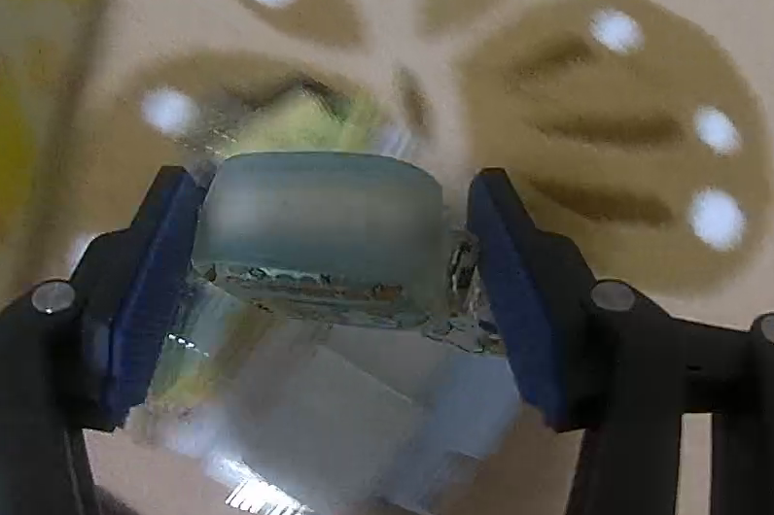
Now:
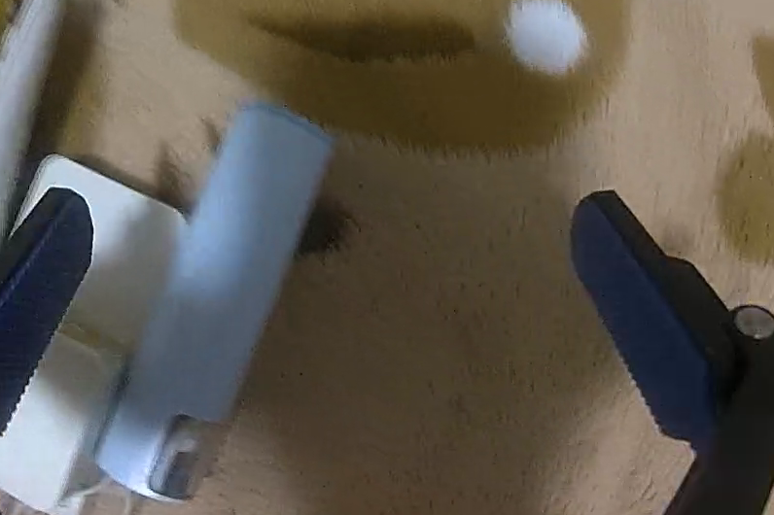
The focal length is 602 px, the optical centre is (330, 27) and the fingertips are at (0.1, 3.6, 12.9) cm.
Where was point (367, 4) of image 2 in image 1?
[606, 181]
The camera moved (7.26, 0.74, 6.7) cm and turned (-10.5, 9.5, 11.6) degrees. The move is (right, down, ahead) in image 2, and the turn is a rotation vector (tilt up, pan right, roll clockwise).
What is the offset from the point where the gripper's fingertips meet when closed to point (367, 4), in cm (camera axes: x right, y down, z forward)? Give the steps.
In image 1: (606, 181)
Lens distortion: too large to triangulate
Estimated depth ~ 18.6 cm
Right of the camera = (x - centre x) * depth / focal length = (367 - 330) * 18.6 / 602 = 1.1 cm
Down from the camera = (y - centre y) * depth / focal length = (4 - 27) * 18.6 / 602 = -0.7 cm
From the fingertips = (right, down, depth) - fingertips = (1.1, -0.7, 18.6) - (0.1, 3.6, 12.9) = (1.0, -4.3, 5.7) cm
If I closed now, would that point be between the fingertips? no
